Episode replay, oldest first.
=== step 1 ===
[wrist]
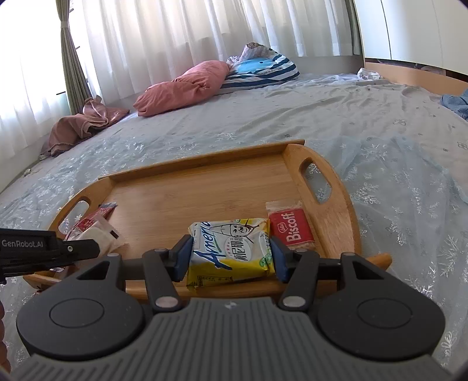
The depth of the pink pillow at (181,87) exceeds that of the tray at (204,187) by 70.0 cm.
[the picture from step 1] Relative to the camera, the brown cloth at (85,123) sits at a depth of 103.0 cm.
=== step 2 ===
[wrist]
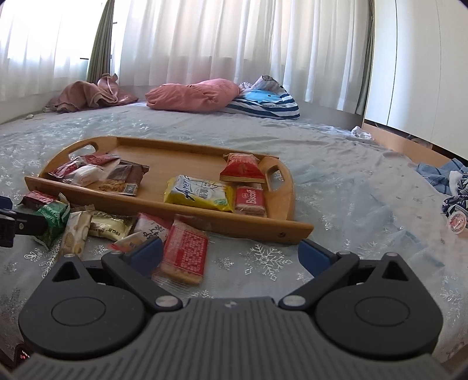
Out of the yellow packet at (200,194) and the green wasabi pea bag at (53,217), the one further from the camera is the yellow packet.
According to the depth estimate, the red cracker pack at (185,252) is 16.9 cm from the camera.
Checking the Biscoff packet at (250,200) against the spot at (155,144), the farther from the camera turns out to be the spot at (155,144).
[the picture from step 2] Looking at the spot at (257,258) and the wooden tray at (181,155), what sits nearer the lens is the spot at (257,258).
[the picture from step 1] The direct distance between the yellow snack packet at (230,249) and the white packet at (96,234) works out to 13.9 cm.
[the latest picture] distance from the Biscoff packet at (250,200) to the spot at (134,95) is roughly 181.2 cm
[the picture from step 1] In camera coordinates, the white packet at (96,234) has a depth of 18.0 cm.
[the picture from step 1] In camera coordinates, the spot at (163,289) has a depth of 6.3 cm.
